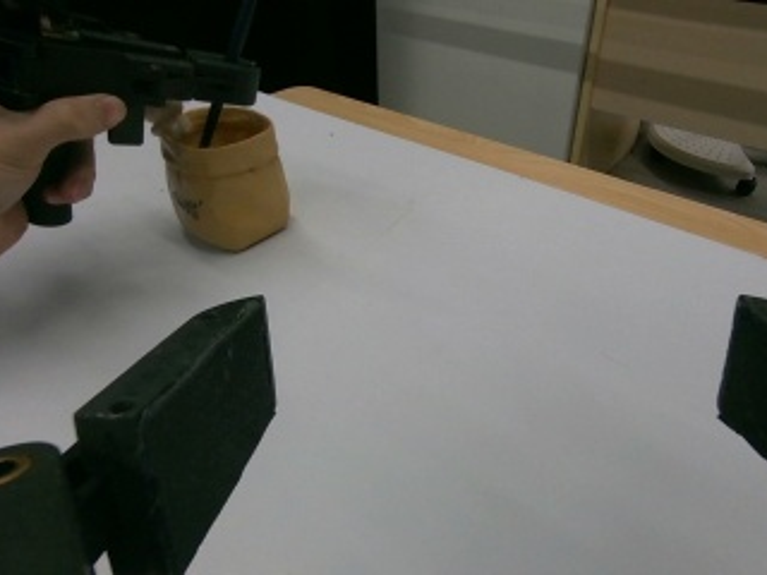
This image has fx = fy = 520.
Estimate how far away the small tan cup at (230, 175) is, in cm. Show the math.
True size ≈ 7.5 cm
Edge pixels: (168, 189), (281, 165)
Size in pixels = √((281 − 168)² + (189 − 165)²) = 116 px
Depth = focal length × true size ÷ size in pixels = 520 × 7.5 ÷ 116 = 33.6 cm
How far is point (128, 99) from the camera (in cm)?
26.2
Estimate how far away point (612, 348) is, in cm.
29.8
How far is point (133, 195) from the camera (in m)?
0.42
